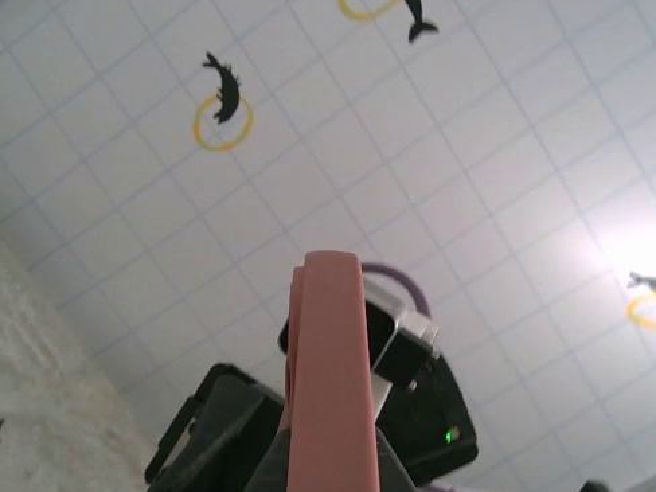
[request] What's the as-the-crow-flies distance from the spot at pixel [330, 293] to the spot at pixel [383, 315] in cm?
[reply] Approximately 12.3 centimeters.
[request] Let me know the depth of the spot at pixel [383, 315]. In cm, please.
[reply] Approximately 21.3 centimeters.
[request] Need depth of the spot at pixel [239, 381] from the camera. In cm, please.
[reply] Approximately 21.9 centimeters.
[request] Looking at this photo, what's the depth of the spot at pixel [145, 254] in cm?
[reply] Approximately 69.9 centimeters.
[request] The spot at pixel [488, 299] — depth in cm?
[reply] Approximately 70.3 centimeters.
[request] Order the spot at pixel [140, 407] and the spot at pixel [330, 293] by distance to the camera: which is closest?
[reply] The spot at pixel [330, 293].
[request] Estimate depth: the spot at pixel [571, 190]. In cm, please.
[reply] Approximately 68.1 centimeters.
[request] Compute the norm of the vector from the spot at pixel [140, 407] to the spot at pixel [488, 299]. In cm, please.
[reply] Approximately 50.6 centimeters.
